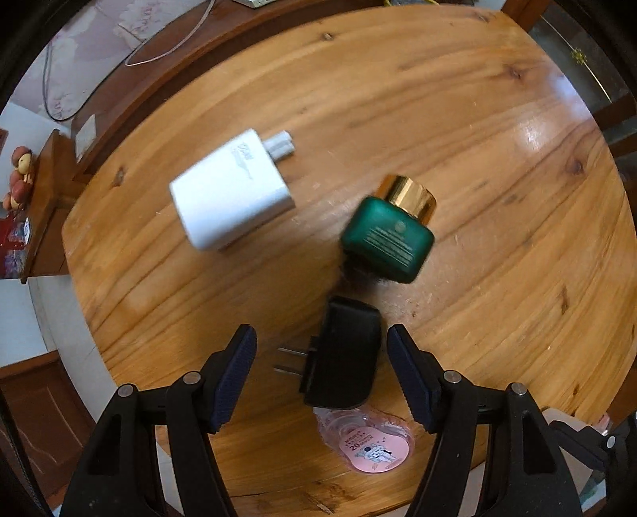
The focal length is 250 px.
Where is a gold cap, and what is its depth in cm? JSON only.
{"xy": [410, 197], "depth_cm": 9.8}
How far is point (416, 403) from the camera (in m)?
0.073
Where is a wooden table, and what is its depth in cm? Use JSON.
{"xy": [498, 199], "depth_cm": 12.6}
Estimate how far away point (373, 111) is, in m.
0.130
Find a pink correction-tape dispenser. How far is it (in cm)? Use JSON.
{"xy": [368, 446], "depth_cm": 11.5}
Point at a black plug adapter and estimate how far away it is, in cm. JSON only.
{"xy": [342, 354], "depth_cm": 10.8}
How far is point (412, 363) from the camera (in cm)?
8.4
